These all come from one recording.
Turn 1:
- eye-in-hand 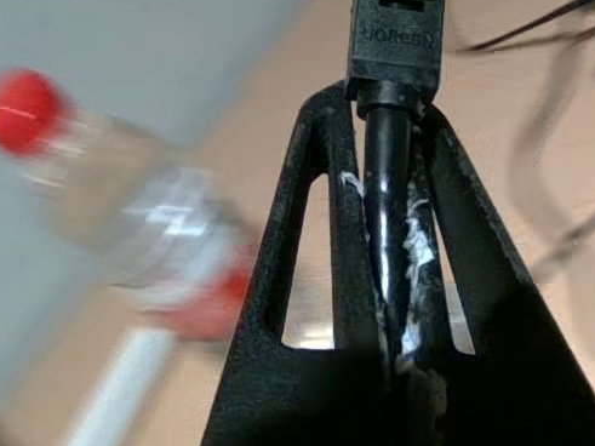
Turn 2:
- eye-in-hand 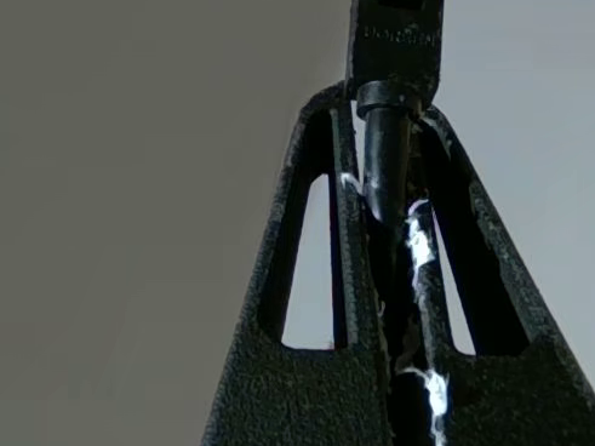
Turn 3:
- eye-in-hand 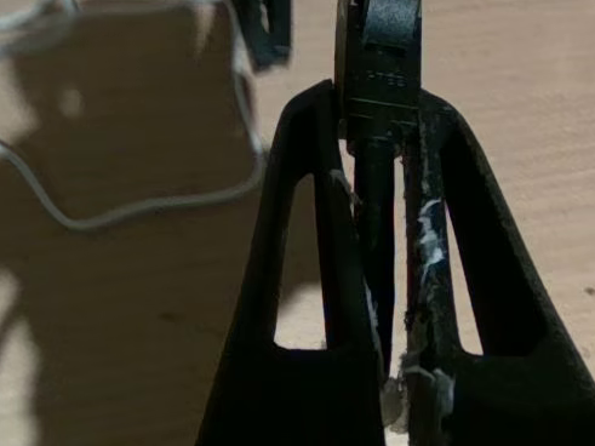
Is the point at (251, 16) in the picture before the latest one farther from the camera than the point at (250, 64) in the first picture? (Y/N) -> N
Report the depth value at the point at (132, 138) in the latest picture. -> 34.4 centimetres
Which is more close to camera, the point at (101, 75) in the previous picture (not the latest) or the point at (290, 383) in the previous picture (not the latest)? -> the point at (290, 383) in the previous picture (not the latest)
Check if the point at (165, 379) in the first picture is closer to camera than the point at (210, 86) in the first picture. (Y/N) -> Y
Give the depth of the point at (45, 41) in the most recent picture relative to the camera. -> 34.7 centimetres
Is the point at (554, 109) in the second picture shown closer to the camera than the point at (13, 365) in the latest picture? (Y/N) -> N
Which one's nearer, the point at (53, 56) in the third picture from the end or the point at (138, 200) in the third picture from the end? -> the point at (138, 200) in the third picture from the end
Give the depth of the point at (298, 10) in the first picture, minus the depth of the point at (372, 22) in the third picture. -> 50.7 centimetres
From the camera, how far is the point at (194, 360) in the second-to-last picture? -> 48.2 centimetres
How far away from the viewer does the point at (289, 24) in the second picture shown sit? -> 49.0 centimetres
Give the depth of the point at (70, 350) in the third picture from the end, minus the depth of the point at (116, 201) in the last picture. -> 21.6 centimetres
